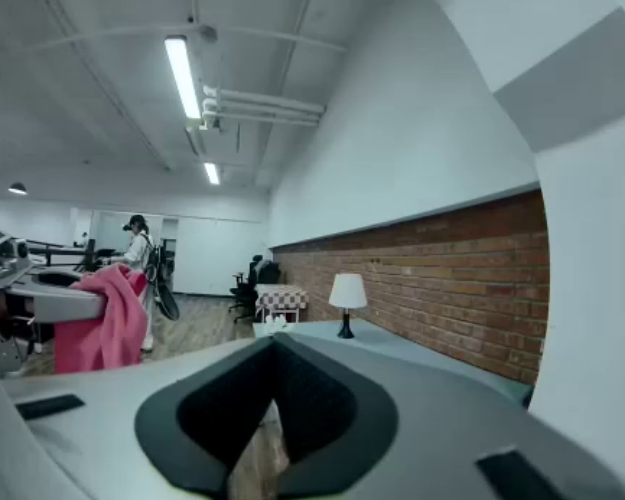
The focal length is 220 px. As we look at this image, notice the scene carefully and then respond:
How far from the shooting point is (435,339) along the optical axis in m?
0.99

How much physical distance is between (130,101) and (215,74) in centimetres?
146.0

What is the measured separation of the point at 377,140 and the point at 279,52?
4.824ft

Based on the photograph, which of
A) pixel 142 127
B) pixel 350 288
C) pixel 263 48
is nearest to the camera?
pixel 350 288

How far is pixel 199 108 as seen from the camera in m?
1.89

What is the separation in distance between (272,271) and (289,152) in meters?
2.15

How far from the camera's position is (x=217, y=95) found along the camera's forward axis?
1.57 m

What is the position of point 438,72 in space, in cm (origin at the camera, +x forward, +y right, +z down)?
(72.7, 59.4, -75.3)

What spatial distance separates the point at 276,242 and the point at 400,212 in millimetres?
3304

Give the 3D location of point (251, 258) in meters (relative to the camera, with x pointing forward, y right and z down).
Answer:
(5.099, -1.449, 0.227)

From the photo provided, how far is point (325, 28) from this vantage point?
1.27m

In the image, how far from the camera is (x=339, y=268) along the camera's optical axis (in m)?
1.99

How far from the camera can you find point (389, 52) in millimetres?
990

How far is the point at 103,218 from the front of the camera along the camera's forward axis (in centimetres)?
377.3

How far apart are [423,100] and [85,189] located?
6479 millimetres

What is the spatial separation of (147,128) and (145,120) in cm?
27.1

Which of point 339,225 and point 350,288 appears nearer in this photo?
point 350,288

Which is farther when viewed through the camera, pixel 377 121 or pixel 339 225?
pixel 339 225

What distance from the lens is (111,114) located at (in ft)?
6.66

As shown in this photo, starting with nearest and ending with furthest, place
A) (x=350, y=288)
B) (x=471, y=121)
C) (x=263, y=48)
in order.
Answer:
(x=471, y=121) < (x=350, y=288) < (x=263, y=48)

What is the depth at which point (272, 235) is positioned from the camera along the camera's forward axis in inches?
182.07

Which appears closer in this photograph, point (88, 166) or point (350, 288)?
point (350, 288)

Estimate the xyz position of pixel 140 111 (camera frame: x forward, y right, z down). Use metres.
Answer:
(2.157, -2.473, -1.988)
